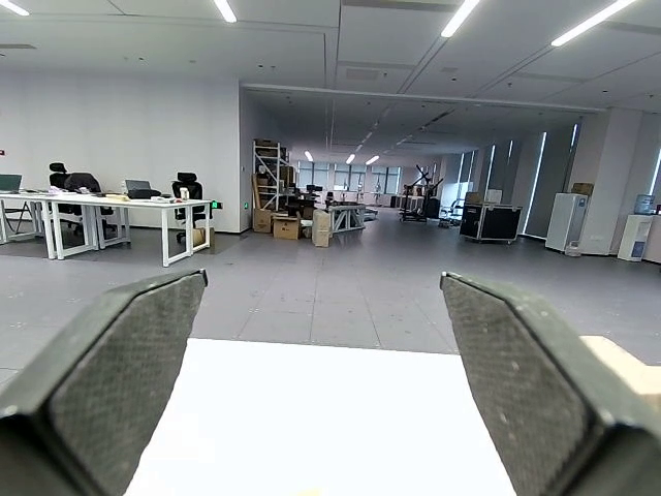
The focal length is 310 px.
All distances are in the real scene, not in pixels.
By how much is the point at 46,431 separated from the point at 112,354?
0.051ft

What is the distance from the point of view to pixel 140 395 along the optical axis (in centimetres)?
7.1

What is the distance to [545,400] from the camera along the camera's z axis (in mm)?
61

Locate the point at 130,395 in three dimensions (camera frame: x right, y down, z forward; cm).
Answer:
(-4.3, 2.8, 6.8)

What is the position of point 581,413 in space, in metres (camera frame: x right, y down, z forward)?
(0.045, 0.027, 0.055)

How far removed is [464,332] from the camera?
86mm

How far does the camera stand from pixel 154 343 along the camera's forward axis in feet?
0.246

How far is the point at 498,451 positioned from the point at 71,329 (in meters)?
0.097

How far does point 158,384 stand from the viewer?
0.078 metres

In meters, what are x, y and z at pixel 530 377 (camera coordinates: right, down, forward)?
(0.040, 0.023, 0.063)

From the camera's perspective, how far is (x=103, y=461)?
63 mm

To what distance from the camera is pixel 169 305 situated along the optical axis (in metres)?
0.081

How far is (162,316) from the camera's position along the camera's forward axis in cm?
7.7

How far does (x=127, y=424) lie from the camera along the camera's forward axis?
0.222 ft

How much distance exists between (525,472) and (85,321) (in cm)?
9.7

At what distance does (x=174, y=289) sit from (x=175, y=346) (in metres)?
0.016
